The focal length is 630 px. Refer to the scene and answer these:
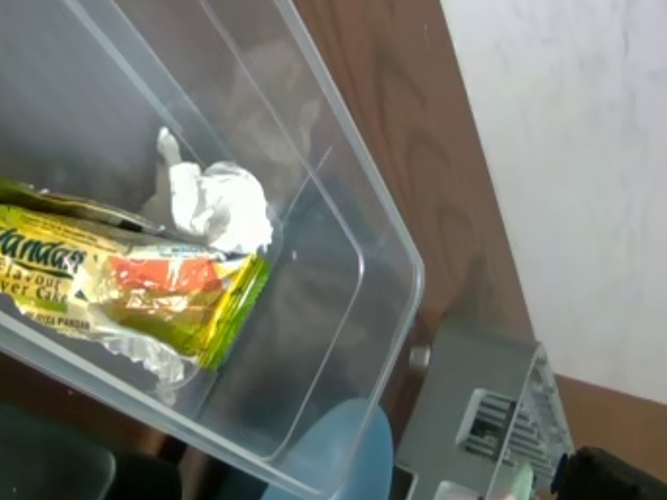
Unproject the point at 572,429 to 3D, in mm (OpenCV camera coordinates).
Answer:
(409, 310, 1119)

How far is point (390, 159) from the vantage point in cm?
51.9

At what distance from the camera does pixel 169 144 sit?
286 mm

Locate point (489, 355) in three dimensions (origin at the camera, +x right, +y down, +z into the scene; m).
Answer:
(0.156, 0.108, 0.655)

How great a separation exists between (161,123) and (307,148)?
7.5 cm

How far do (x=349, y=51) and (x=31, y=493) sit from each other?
33.2cm

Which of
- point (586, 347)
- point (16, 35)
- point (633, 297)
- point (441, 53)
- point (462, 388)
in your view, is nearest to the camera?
point (16, 35)

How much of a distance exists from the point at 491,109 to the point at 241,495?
0.445 m

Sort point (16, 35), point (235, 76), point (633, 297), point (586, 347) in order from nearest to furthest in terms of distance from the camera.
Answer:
1. point (16, 35)
2. point (235, 76)
3. point (633, 297)
4. point (586, 347)

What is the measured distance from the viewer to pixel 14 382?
0.256m

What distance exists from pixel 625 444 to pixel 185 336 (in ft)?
3.324

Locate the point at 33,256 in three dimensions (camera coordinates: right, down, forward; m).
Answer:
(-0.114, 0.003, 0.230)

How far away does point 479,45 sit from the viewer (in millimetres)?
576

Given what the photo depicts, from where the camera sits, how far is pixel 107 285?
0.253 metres

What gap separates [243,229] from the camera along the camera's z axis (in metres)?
0.287

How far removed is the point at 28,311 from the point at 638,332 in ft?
2.856

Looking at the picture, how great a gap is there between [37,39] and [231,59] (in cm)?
10.9

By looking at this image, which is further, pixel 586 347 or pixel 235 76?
pixel 586 347

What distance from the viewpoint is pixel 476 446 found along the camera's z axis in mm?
615

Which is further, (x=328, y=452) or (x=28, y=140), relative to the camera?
(x=328, y=452)

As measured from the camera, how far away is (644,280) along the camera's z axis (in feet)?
2.596

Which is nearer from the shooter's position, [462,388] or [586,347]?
[462,388]

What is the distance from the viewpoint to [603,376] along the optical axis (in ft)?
3.608
